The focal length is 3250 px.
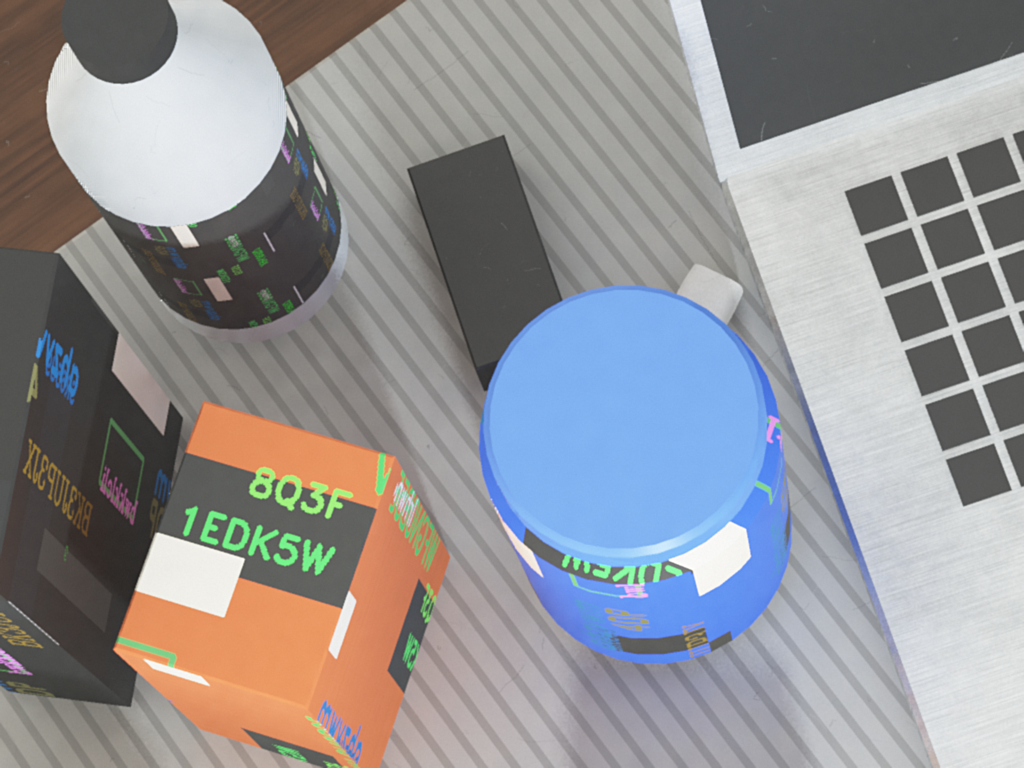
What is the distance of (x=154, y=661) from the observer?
36.01 inches

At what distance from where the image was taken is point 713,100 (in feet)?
3.386

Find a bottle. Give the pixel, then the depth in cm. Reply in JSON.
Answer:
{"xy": [198, 163], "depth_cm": 93.3}

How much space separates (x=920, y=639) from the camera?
3.292 ft

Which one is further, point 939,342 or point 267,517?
point 939,342

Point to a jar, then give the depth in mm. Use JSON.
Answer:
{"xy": [639, 473], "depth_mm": 901}

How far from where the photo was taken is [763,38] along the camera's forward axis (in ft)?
3.344

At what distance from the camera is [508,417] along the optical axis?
910mm

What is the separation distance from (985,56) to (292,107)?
228 millimetres

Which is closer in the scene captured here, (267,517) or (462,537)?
(267,517)

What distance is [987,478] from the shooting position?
39.94 inches

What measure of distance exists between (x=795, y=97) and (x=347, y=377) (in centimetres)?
17.1

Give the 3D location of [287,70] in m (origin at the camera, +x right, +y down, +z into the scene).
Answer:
(-0.132, -0.184, 1.913)

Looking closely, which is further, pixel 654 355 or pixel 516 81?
pixel 516 81

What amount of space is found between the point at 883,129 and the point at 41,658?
318mm

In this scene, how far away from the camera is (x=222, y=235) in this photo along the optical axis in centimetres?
97.4

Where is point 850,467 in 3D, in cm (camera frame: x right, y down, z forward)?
(10.6, 2.6, 102.2)

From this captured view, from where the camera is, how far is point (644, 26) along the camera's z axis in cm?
108.5

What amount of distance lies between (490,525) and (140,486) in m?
0.113
